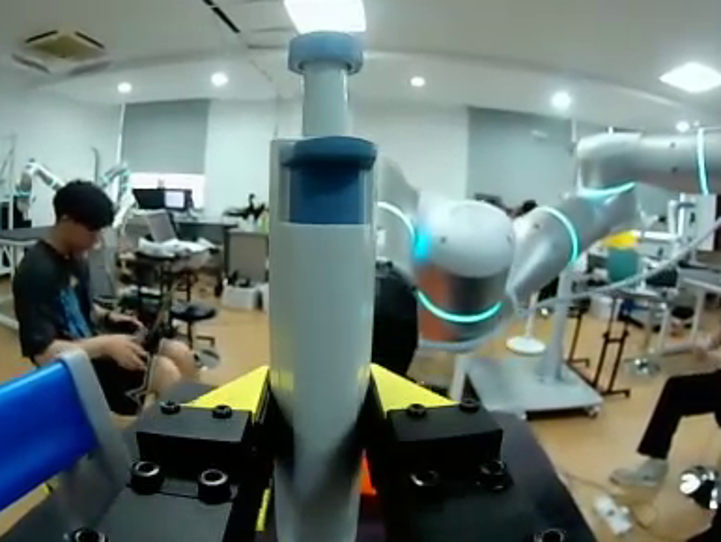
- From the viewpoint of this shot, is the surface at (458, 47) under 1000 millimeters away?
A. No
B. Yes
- A.
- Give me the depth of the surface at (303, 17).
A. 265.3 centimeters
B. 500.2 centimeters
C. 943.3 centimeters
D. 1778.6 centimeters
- A.
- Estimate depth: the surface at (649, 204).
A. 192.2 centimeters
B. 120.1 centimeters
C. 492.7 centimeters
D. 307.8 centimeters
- C.
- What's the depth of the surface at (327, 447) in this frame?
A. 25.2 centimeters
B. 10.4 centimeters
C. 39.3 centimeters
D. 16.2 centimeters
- B.
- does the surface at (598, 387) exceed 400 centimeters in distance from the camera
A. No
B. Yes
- A.
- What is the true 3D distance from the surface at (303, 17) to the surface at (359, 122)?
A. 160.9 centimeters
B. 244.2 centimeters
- B.
